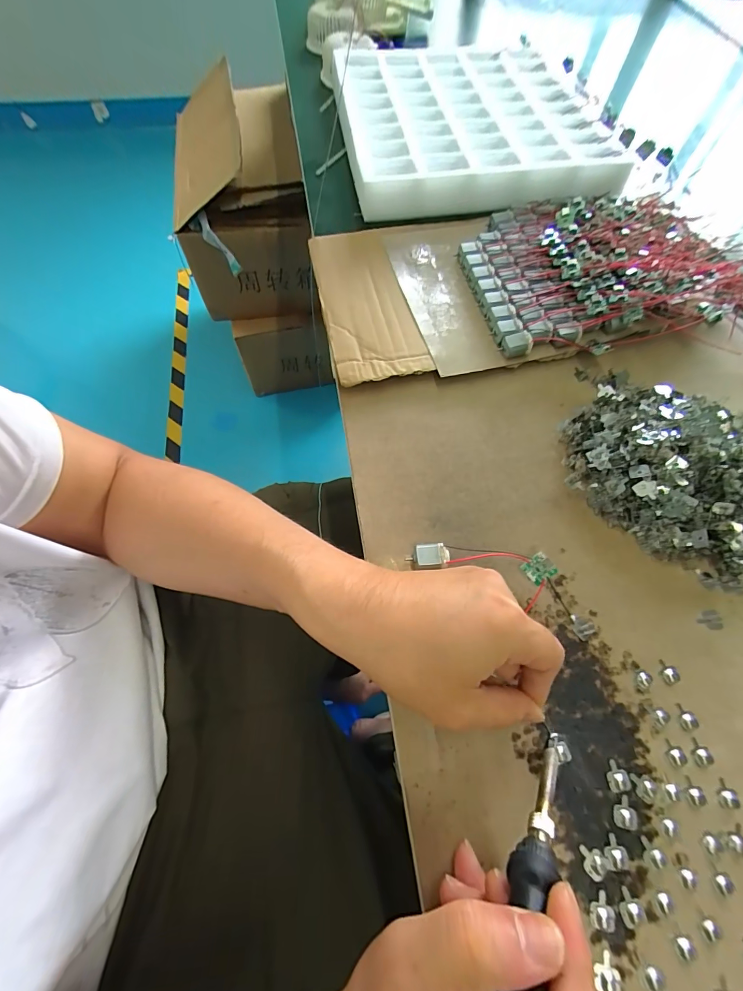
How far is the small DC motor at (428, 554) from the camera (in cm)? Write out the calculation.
Edges: (410, 559), (450, 556)
Actual size ≈ 2.9 cm
Apparent size = √((450 - 410)² + (559 - 556)²) = 40 px
Focal length ≈ 380 px
Distance = focal length · actual size / apparent size = 380 · 2.9 / 40 = 27.6 cm
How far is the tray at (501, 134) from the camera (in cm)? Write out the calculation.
Edges: (353, 183), (632, 156)
Actual size ≈ 35.2 cm
Apparent size = √((632 - 353)² + (183 - 156)²) = 280 px
Distance = focal length · actual size / apparent size = 380 · 35.2 / 280 = 47.8 cm
